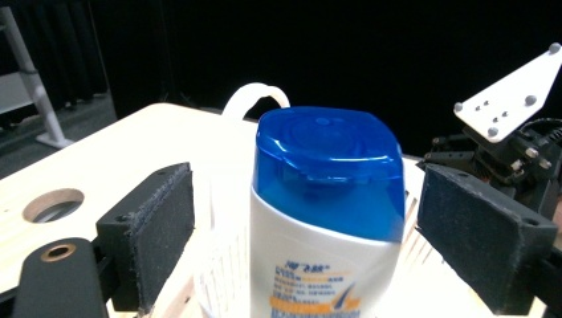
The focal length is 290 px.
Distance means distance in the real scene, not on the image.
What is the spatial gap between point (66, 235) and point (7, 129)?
198.4 cm

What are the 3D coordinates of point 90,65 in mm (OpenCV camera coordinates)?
(-1324, -652, 1984)

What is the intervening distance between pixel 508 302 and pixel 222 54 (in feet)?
4.54

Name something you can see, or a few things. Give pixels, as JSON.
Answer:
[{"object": "blue cap", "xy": [328, 199]}]

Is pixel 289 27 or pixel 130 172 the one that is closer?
pixel 130 172

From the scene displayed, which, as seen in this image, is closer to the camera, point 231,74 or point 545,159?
point 545,159

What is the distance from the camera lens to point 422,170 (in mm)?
322

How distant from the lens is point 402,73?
3.491ft

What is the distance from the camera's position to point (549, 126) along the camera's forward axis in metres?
0.21

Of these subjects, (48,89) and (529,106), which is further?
(48,89)

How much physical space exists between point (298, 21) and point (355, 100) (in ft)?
1.25

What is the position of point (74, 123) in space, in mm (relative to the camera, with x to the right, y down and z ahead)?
(-1263, -217, 1748)

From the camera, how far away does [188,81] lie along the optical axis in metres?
1.46

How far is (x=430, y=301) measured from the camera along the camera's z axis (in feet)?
0.74

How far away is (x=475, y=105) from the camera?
0.23 meters

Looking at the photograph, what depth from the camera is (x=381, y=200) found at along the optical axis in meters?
0.10

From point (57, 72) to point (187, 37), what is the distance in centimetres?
109.6

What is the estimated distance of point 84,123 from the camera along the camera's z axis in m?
1.75
